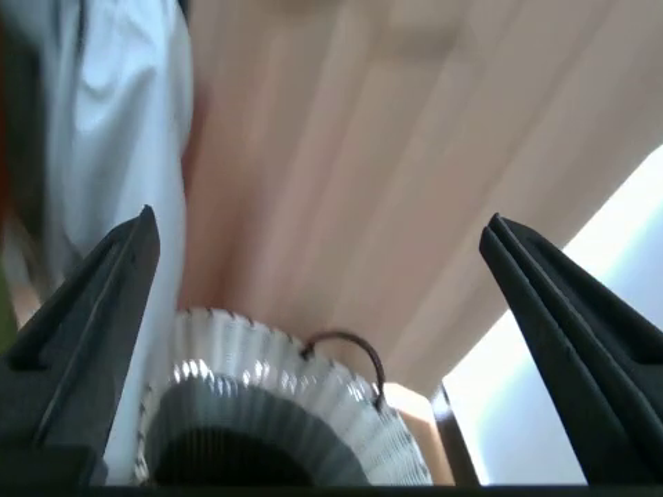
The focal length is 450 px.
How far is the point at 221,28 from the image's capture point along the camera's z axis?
21.60 inches

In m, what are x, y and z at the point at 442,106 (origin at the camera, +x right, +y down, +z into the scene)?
(0.174, -0.224, 0.722)

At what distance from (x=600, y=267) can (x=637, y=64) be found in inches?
14.67

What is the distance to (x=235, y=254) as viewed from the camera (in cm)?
85.0

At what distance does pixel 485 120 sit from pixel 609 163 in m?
0.26

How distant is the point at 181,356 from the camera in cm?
73.7

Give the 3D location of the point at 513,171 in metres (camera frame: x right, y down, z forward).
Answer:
(0.323, -0.137, 0.830)

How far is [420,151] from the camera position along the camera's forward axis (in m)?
0.78

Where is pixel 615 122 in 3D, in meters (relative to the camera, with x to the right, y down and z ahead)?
(0.463, -0.207, 0.769)

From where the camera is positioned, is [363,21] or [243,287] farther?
[243,287]

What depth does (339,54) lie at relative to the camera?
0.62 metres

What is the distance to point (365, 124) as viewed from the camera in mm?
715

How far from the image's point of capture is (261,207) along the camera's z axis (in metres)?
0.78

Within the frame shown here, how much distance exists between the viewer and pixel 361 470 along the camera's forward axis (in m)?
0.75

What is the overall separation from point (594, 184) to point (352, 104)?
49.6 cm

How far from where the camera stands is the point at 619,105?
2.462 ft

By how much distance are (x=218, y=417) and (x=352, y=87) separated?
656mm

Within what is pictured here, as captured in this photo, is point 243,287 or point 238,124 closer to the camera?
point 238,124

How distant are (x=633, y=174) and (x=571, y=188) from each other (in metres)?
0.11
